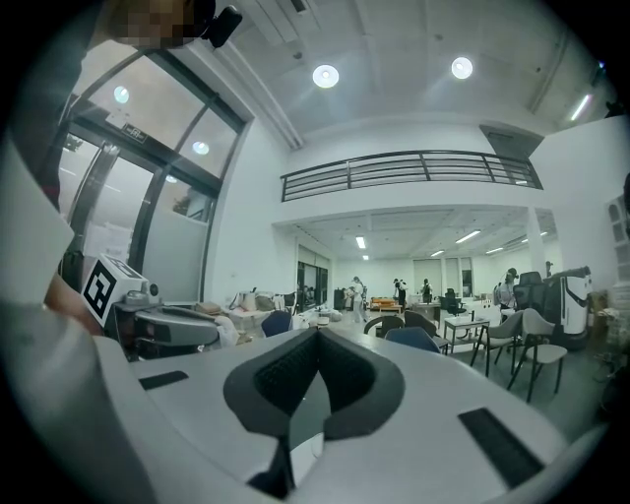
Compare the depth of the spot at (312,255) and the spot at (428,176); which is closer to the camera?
The spot at (428,176).
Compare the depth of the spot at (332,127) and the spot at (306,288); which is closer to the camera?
The spot at (332,127).
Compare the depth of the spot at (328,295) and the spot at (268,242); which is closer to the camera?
The spot at (268,242).
